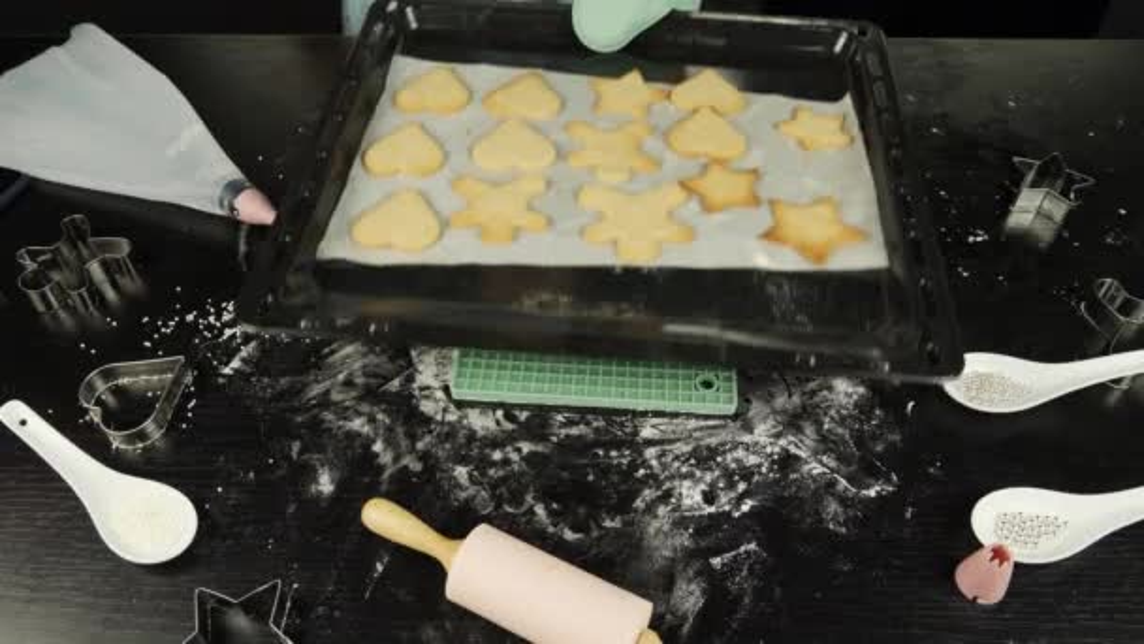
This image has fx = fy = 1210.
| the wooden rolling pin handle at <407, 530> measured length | 6 centimetres |
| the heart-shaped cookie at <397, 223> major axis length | 6 centimetres |
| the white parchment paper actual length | 40 centimetres |
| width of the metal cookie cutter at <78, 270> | 9 centimetres |
